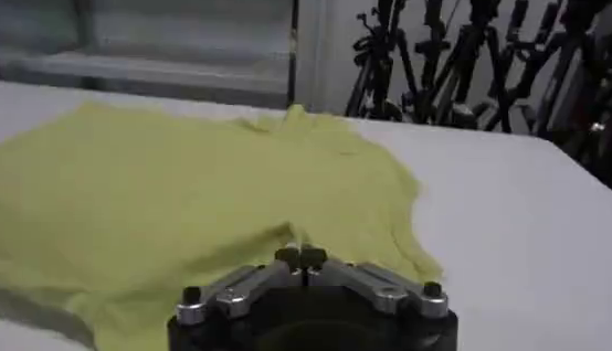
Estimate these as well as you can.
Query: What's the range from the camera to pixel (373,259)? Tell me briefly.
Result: Somewhere near 12.0 inches.
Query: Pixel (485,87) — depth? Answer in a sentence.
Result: Its depth is about 49.4 inches.
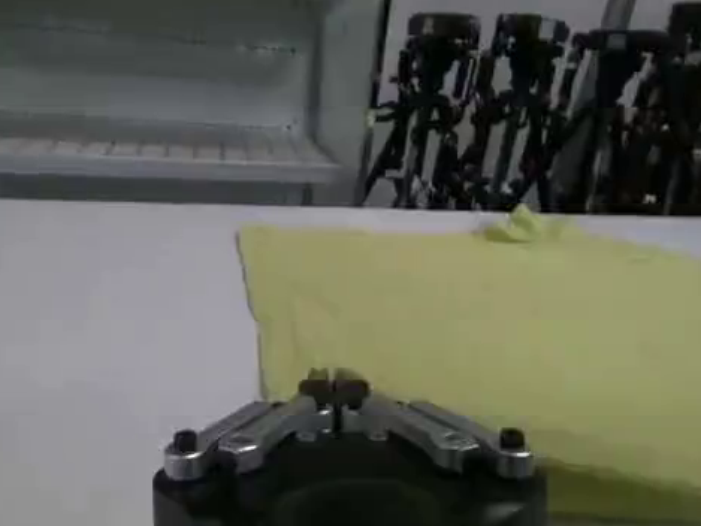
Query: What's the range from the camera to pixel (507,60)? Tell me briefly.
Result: Somewhere near 52.2 inches.
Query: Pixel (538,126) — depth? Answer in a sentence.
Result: Its depth is about 55.9 inches.
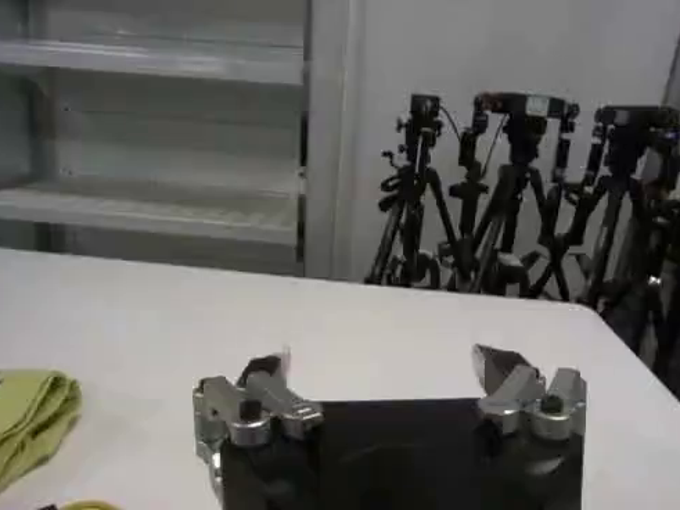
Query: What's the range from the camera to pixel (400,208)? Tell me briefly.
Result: Somewhere near 45.0 inches.
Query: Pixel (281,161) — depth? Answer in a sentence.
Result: Its depth is about 56.2 inches.
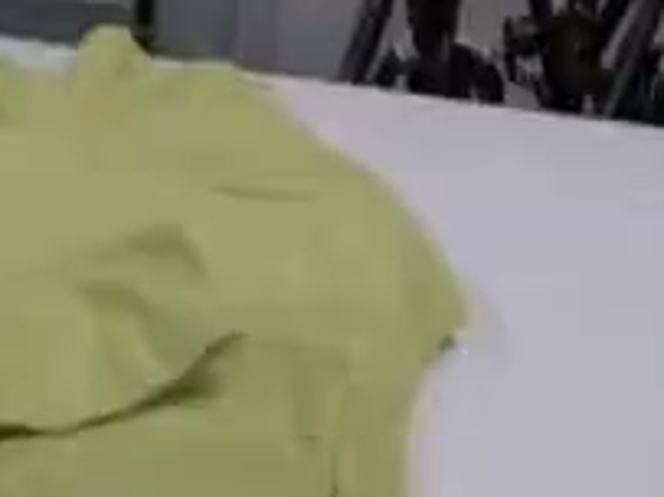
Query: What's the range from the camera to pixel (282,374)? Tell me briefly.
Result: Somewhere near 12.5 inches.
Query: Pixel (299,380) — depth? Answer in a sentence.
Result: Its depth is about 12.5 inches.
